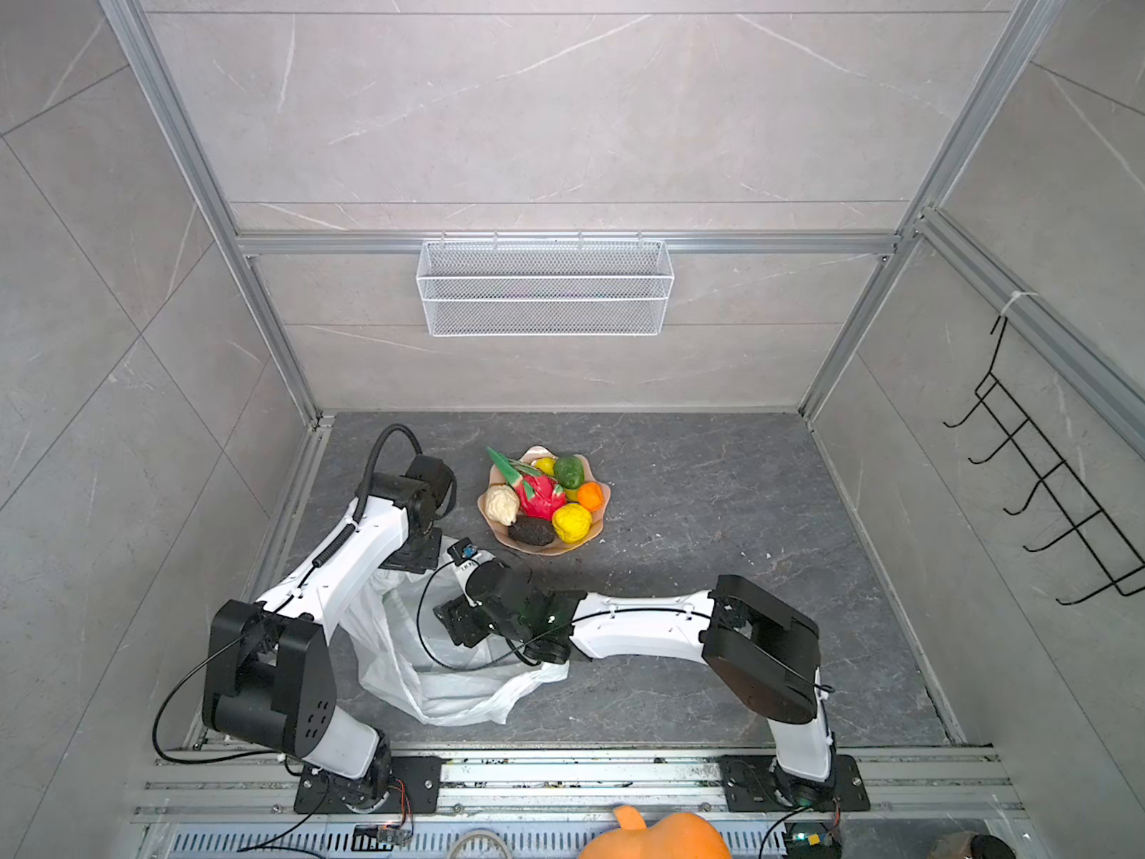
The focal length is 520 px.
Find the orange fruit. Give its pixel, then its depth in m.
(591, 494), 0.971 m
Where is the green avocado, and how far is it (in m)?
(569, 467), 0.988 m
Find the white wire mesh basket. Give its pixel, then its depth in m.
(462, 296), 0.952 m
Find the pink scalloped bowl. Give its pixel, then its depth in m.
(540, 452), 1.067 m
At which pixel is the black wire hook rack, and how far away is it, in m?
(1127, 570), 0.594 m
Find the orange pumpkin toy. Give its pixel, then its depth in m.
(673, 835), 0.651 m
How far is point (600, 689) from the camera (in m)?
0.837
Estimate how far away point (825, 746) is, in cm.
60.0
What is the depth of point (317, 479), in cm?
111.1
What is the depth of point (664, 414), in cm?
121.9
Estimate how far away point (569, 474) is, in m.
0.987
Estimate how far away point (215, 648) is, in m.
0.441
